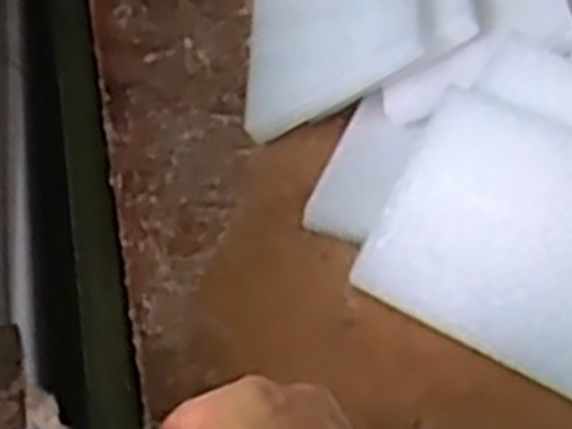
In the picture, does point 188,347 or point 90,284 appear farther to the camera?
point 90,284

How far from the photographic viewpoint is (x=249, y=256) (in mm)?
610

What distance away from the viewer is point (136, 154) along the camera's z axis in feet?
2.182

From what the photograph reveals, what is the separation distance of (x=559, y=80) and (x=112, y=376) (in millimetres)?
263

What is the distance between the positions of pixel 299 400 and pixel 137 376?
0.178 m

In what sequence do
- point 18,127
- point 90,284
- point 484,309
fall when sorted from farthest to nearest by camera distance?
point 18,127, point 90,284, point 484,309

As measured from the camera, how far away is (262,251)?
61.2 cm

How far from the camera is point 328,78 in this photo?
2.161 feet

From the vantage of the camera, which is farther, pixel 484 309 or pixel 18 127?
pixel 18 127

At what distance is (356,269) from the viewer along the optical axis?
580mm

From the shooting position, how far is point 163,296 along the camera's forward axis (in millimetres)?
582

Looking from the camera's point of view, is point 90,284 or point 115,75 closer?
point 90,284

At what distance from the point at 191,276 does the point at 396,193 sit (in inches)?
4.38

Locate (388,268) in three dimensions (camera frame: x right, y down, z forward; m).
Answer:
(0.050, 0.026, 0.570)

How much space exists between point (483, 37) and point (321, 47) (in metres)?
0.092

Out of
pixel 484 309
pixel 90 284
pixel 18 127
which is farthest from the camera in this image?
pixel 18 127

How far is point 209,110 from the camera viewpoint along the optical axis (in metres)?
0.701

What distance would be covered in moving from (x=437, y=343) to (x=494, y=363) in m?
0.031

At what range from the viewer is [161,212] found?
2.069ft

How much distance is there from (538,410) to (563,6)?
230 millimetres

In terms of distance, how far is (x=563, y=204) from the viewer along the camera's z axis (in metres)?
0.545

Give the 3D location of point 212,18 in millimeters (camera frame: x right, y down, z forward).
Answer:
(-48, -127, 778)

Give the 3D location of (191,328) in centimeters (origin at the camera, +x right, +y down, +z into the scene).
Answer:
(-4.6, 5.5, 56.8)
